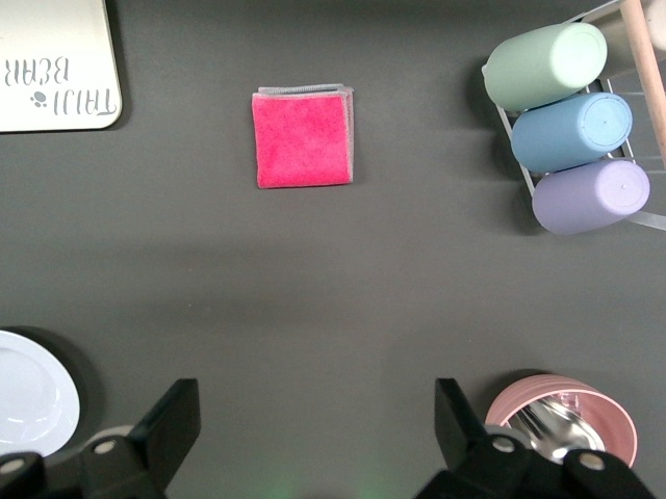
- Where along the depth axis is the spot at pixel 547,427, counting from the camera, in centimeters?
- 54.4 centimeters
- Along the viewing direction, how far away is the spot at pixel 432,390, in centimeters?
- 60.1 centimeters
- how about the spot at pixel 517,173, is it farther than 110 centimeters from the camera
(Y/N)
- N
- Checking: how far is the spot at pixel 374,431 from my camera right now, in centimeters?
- 62.2 centimeters
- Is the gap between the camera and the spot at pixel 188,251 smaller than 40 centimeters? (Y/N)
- N
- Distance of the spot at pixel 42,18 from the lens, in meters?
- 0.477 meters
